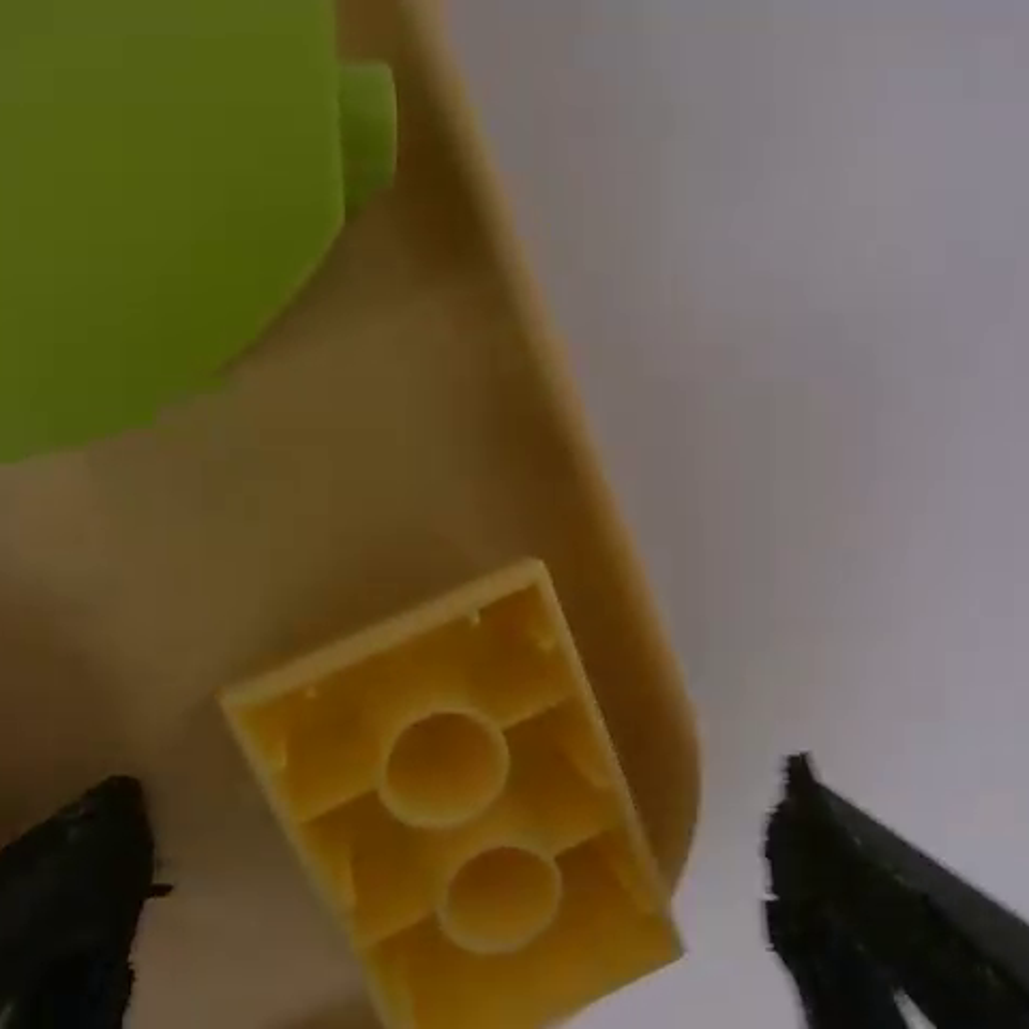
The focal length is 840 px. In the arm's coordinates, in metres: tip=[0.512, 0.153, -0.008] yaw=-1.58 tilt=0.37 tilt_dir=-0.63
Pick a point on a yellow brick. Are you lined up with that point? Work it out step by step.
Yellow brick: at (500, 897)
Going straight down, the gripper lands at: (453, 826)
Offset right in the image ≈ 0.003 m
Offset up in the image ≈ -0.004 m
Image right, in the arm's axes = (cos(yaw), sin(yaw)) = (cos(-1.58), sin(-1.58)) = (-0.009, -1.000)
Image up, in the arm's axes = (-sin(yaw), cos(yaw)) = (1.000, -0.009)
Move = offset right * image right + offset up * image up = 0.003 * (-0.009, -1.000) + (-0.004) * (1.000, -0.009) = (-0.004, -0.003) m
Goal = tip + move = (0.512, 0.153) + (-0.004, -0.003) = (0.508, 0.150) m
Distance to move = sqrt((-0.004)^2 + (-0.003)^2) = 0.005 m
Lined up (within 0.02 m)? 0.005 < 0.02, so yes
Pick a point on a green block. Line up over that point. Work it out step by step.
Green block: at (133, 215)
Going straight down, the gripper lands at: (453, 826)
Offset right in the image ≈ -0.028 m
Offset up in the image ≈ 0.062 m
Image right, in the arm's axes = (cos(yaw), sin(yaw)) = (cos(-1.58), sin(-1.58)) = (-0.009, -1.000)
Image up, in the arm's axes = (-sin(yaw), cos(yaw)) = (1.000, -0.009)
Move = offset right * image right + offset up * image up = -0.028 * (-0.009, -1.000) + 0.062 * (1.000, -0.009) = (0.062, 0.027) m
Goal = tip + move = (0.512, 0.153) + (0.062, 0.027) = (0.574, 0.180) m
Distance to move = sqrt(0.062^2 + 0.027^2) = 0.068 m
Already lined up (within 0.02 m)? 0.068 >= 0.02, so no
